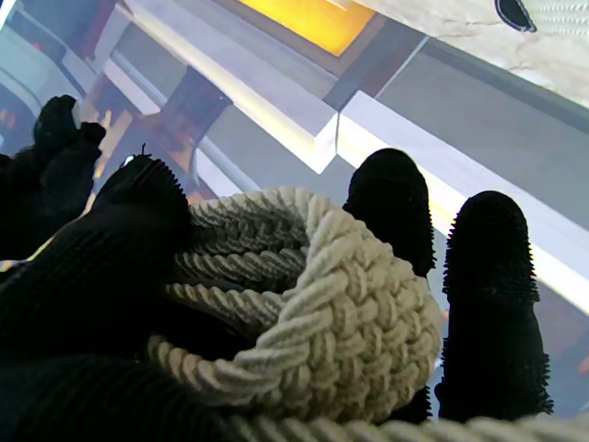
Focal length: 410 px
### camera to the woven coil at pixel (x=325, y=305) distance pls
[mm] Roughly is fine.
Roughly 70 millimeters.

### How far away does the point at (x=47, y=128) sit from the point where this was shot? [mm] Roughly is fine.
It's roughly 167 millimeters from the lens.

### Please compare the point at (x=285, y=231) and the point at (x=142, y=97) and say which is nearer to the camera.
The point at (x=285, y=231) sits closer.

### Where along the depth axis is the point at (x=567, y=132), counting from the camera? [mm] Roughly is fine.
360 millimeters.

### Tell me the distance between the camera and the point at (x=537, y=44). [mm] Roughly is fine.
About 311 millimeters from the camera.

### Need to know if the point at (x=259, y=31) is further from the camera than the point at (x=26, y=247).
yes

### I need the actual distance from the point at (x=26, y=247) to the point at (x=285, y=231), not the on-screen one. [mm] Roughly is fine.
About 141 millimeters apart.

### What is the true 3D distance from the point at (x=259, y=31) to the woven coil at pixel (x=325, y=305)? [mm] Roughly is fine.
Best guess: 552 millimeters.

